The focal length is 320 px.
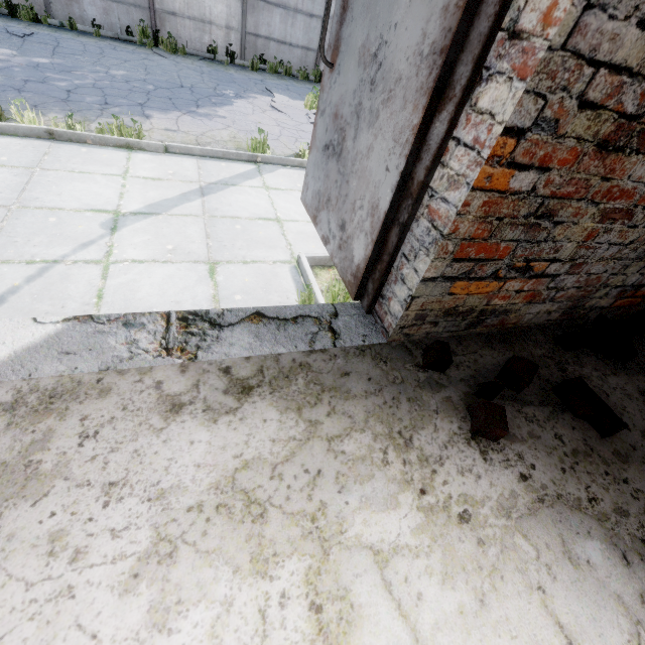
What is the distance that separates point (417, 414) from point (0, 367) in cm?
155

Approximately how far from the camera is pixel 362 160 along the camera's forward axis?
5.22ft

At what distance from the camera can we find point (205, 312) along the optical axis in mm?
1493

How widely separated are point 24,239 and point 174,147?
9.77ft

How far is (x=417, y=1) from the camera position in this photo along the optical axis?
1152 mm

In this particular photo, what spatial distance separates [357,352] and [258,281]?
7.60ft

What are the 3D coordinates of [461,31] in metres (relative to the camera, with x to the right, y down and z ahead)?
(0.43, -0.91, 1.01)

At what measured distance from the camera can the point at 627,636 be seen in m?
0.97

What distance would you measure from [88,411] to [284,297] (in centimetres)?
251

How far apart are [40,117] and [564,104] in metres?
6.66

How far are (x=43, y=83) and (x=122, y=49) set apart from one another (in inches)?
186

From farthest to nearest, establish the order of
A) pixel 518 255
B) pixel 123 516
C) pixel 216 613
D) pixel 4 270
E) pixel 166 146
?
pixel 166 146 → pixel 4 270 → pixel 518 255 → pixel 123 516 → pixel 216 613

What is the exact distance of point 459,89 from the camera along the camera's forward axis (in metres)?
1.06

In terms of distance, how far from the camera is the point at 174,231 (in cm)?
390

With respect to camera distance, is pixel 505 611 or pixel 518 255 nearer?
pixel 505 611

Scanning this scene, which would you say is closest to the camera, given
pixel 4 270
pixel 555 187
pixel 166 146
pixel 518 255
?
pixel 555 187

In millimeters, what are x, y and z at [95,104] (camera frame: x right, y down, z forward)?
(-4346, -4173, 6168)

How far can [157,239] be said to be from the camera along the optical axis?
372cm

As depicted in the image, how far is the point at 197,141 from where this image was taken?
5.98 meters

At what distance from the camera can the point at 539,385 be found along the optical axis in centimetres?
164

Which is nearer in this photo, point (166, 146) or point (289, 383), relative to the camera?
point (289, 383)

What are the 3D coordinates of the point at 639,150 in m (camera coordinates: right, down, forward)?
(1.16, -0.63, 1.18)

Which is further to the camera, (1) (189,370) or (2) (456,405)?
(2) (456,405)
